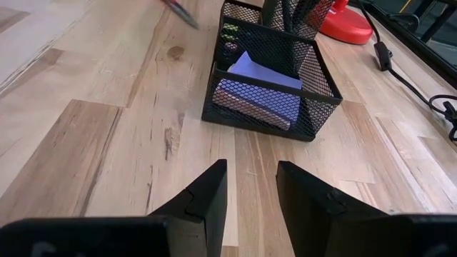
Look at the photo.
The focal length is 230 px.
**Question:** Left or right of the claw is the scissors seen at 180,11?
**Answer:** left

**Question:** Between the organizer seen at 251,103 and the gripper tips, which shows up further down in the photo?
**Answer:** the gripper tips

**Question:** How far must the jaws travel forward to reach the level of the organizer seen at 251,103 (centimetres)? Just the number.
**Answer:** 9.1

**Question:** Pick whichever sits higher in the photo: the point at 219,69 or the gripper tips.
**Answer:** the point at 219,69

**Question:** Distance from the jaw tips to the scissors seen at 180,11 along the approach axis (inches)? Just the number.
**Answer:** 11.2

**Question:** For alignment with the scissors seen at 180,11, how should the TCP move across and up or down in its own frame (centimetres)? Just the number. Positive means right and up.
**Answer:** -8.9, 9.9

